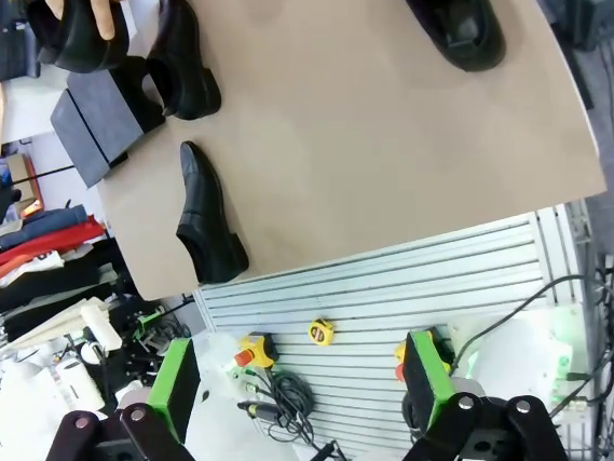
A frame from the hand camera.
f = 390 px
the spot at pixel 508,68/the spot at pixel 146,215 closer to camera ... The spot at pixel 508,68
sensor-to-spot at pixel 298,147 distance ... 56.9 cm
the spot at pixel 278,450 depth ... 120.9 cm
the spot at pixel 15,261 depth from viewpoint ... 148.0 cm
